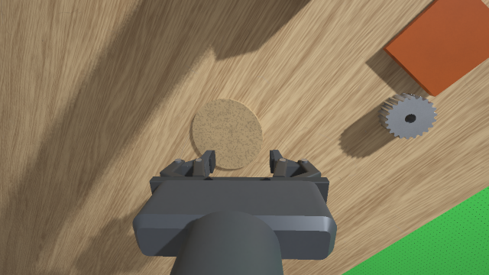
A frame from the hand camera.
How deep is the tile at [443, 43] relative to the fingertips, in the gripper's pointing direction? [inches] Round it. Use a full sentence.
Along where the gripper points, the separation between its tips and the tile at [443, 43] is 1 in.
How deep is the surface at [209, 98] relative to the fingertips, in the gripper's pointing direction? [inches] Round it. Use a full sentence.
Along where the gripper points, the separation between its tips and the surface at [209, 98] is 3 in.
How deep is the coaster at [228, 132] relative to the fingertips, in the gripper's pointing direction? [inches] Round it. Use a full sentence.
Along where the gripper points, the separation between its tips and the coaster at [228, 132] is 3 in.
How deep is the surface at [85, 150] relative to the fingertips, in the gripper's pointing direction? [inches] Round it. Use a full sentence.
Along where the gripper points, the separation between its tips and the surface at [85, 150] is 5 in.
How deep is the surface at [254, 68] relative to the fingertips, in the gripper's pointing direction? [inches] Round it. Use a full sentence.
Along where the gripper points, the separation between its tips and the surface at [254, 68] is 3 in.
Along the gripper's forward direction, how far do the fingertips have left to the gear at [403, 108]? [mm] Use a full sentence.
Only counting the approach direction, the gear at [403, 108] is forward of the fingertip plane by 21 mm.
